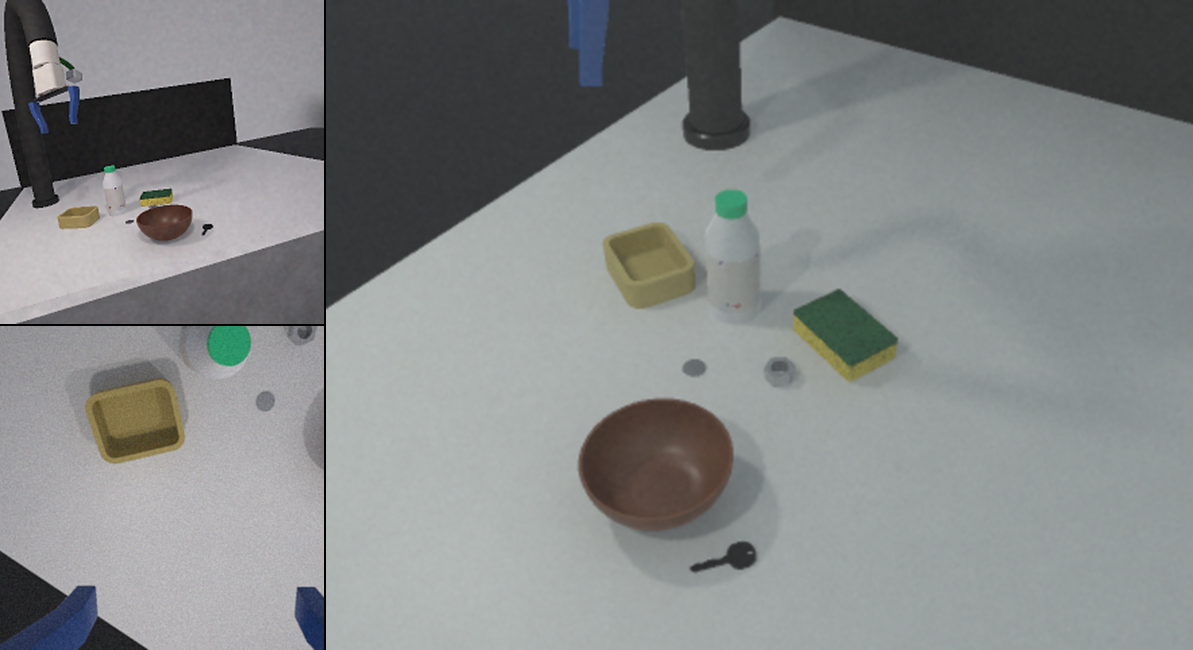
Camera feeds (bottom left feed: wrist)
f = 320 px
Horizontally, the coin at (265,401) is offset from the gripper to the right.
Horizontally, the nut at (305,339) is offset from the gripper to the right.
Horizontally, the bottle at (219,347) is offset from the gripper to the right.
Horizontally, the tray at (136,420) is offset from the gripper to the left.
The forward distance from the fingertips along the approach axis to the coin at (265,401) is 25.9 cm.
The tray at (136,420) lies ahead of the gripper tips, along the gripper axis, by 24.2 cm.
